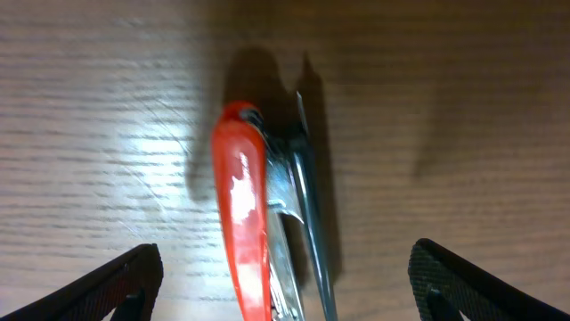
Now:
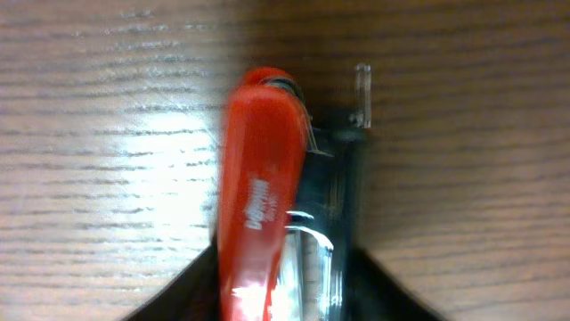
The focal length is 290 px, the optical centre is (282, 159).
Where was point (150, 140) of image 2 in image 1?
[162, 143]
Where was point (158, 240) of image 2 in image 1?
[162, 220]
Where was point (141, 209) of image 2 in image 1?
[150, 196]
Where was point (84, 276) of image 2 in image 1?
[98, 248]
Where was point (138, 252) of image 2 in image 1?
[145, 230]
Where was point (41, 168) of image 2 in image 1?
[73, 160]
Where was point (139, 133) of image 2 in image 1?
[154, 137]
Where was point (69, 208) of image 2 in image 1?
[93, 192]
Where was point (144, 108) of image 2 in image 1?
[159, 119]
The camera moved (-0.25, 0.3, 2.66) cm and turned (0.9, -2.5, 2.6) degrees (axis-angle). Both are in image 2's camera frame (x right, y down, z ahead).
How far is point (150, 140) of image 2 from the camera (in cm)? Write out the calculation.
Same point in image 1: (162, 143)
Lens distortion: small
With the camera's turn undone = (162, 143) rotated by (-0.9, 2.5, -2.6) degrees = (176, 153)
Parallax in x = 176 - 150 = 26 px
Pixels from centre = 176 - 282 = -106 px
Depth = (focal length · move right - pixels from centre · move ahead) / parallax = (290 · (-0.25) - (-106) · 2.66) / 26 = (-72.5 - (-281.96)) / 26 = 209.46 / 26 = 8.1 cm
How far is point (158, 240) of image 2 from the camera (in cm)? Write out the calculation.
Same point in image 1: (162, 220)
Lens distortion: small
With the camera's turn undone = (162, 220) rotated by (-0.9, 2.5, -2.6) degrees = (179, 229)
Parallax in x = 179 - 158 = 21 px
Pixels from centre = 179 - 282 = -103 px
Depth = (focal length · move right - pixels from centre · move ahead) / parallax = (290 · (-0.25) - (-103) · 2.66) / 21 = (-72.5 - (-273.98)) / 21 = 201.48 / 21 = 9.6 cm
